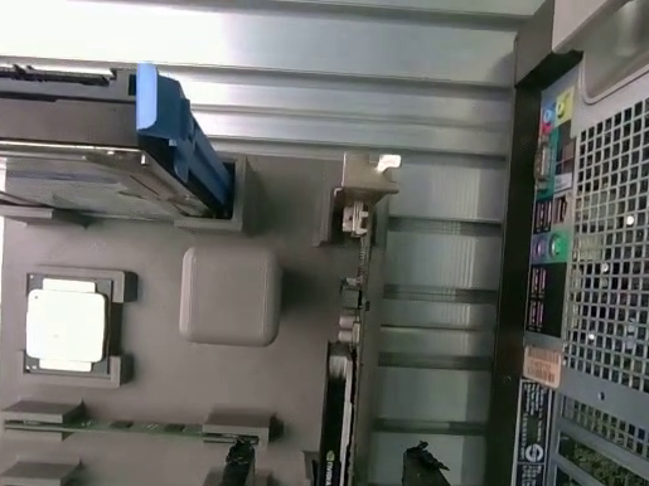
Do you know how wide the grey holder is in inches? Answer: Approximately 1.2 inches
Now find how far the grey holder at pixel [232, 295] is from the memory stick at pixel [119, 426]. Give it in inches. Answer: Approximately 6.4 inches
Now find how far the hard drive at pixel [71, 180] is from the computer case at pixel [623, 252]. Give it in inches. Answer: Approximately 8.3 inches
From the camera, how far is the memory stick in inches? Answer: Approximately 10.6 inches
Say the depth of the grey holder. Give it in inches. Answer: Approximately 5.7 inches
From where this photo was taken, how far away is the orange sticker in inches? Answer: Approximately 10.2 inches
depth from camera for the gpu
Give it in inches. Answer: Approximately 8.4 inches
